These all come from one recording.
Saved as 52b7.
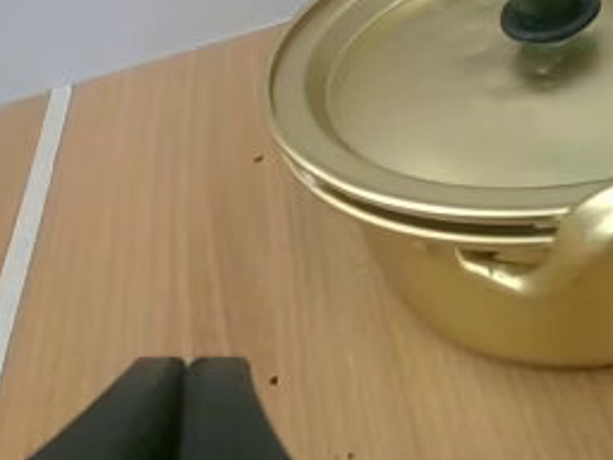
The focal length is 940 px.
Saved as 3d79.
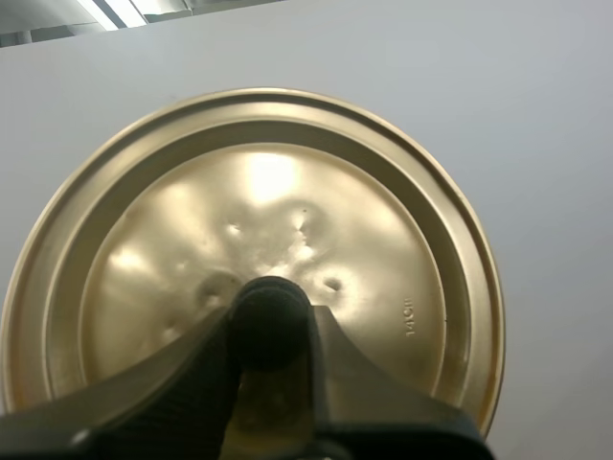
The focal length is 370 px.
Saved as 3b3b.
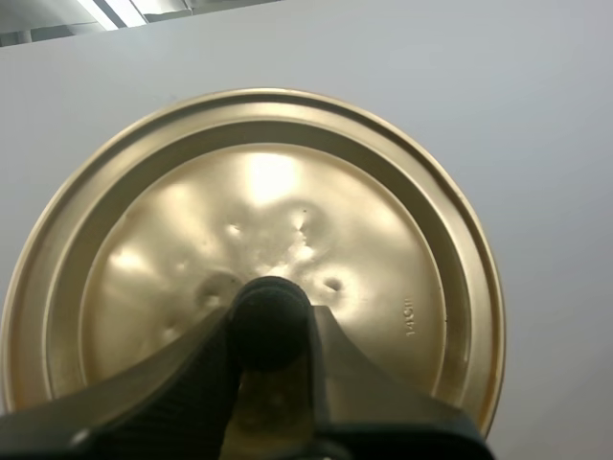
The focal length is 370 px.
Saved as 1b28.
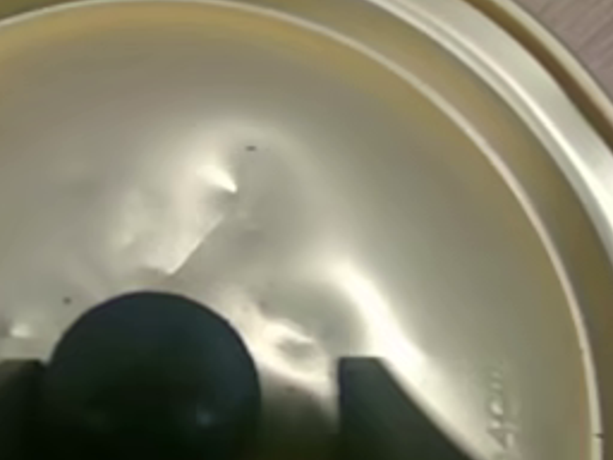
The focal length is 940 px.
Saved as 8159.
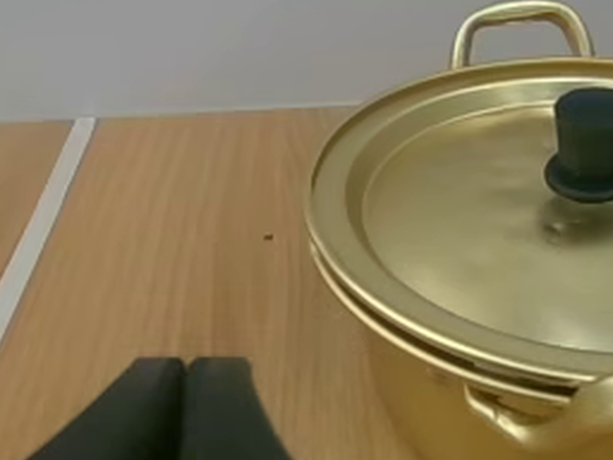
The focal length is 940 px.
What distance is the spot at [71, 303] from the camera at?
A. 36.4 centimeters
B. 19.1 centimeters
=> A
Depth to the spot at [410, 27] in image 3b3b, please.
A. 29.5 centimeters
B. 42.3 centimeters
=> B
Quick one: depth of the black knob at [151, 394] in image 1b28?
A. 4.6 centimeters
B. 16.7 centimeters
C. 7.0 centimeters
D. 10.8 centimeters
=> D
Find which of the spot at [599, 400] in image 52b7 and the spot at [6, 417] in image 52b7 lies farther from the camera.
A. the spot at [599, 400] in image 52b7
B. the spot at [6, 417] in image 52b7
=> B
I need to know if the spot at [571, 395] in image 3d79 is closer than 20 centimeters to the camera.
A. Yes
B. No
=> B
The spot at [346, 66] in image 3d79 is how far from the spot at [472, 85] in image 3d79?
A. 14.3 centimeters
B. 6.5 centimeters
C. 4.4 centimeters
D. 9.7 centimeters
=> A
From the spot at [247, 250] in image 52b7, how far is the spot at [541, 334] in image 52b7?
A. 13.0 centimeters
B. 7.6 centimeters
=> A
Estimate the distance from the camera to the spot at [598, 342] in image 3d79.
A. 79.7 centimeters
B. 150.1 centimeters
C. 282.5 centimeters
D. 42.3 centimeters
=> D
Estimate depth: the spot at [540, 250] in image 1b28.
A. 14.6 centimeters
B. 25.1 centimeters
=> A
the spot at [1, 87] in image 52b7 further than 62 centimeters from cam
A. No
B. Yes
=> A
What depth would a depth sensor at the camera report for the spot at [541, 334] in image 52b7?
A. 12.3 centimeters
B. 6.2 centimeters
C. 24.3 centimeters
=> C
